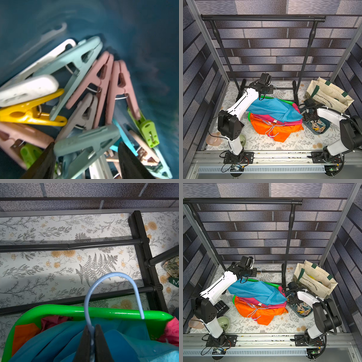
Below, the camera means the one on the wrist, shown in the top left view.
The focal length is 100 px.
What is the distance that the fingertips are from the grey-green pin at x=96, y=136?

1.9 centimetres.

